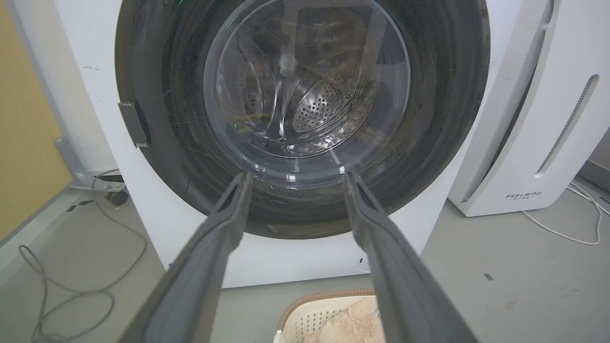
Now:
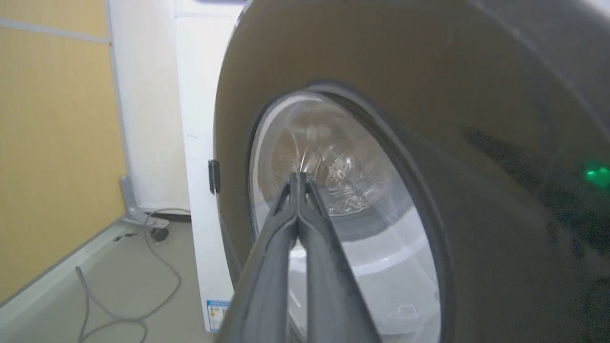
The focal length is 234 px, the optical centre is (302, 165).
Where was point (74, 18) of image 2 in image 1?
out of view
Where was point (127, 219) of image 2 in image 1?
[78, 186]
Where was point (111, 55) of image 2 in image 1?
out of view
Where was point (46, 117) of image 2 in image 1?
out of view
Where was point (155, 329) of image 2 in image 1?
[122, 298]
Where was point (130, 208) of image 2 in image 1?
[78, 174]
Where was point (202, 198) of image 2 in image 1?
[129, 152]
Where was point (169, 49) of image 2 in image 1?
out of view
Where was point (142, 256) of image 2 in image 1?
[101, 224]
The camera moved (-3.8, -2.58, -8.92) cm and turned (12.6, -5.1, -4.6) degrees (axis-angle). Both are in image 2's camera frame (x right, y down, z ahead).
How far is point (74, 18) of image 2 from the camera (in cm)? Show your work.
Same point in image 1: out of view, so can't triangulate
Estimated depth ≈ 67.2 cm
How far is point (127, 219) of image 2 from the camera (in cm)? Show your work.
Same point in image 1: (78, 186)
Lens distortion: too large to triangulate
Estimated depth ≈ 100.9 cm
